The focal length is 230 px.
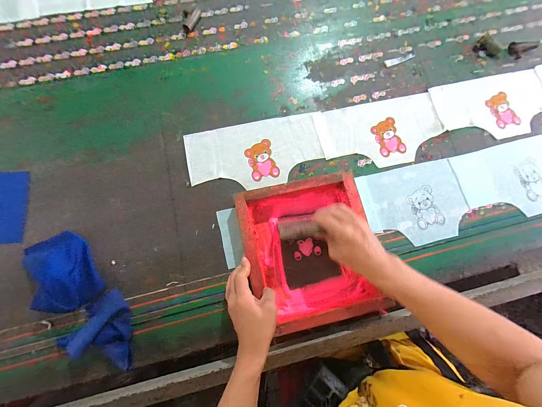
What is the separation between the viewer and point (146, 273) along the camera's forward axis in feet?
1.492

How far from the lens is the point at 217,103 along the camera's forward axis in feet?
1.737

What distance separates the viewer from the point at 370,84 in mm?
540

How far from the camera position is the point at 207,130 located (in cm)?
51.5

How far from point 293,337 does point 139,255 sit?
343 mm

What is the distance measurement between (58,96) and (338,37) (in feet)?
2.169

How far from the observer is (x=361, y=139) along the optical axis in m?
0.519

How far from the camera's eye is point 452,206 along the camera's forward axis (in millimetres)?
492

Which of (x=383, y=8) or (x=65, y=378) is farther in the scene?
(x=383, y=8)

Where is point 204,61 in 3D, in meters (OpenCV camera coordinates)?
(-0.157, -0.333, 0.542)

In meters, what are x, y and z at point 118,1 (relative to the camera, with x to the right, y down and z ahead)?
(-0.366, -0.486, 0.556)

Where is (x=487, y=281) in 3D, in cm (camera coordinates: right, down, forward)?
(45.0, 16.3, 48.0)

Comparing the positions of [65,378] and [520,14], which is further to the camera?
[520,14]

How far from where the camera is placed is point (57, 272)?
412 millimetres

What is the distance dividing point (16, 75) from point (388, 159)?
0.852m

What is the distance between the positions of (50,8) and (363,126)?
78.5 cm

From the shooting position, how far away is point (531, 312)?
4.164 ft

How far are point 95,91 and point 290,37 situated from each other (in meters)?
0.470

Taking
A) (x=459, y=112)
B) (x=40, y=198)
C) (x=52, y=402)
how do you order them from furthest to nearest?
1. (x=459, y=112)
2. (x=40, y=198)
3. (x=52, y=402)

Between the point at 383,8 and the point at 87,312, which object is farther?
the point at 383,8

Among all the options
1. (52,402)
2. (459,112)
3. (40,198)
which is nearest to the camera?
(52,402)

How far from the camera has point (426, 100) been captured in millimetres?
533

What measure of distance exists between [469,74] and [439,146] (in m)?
0.195
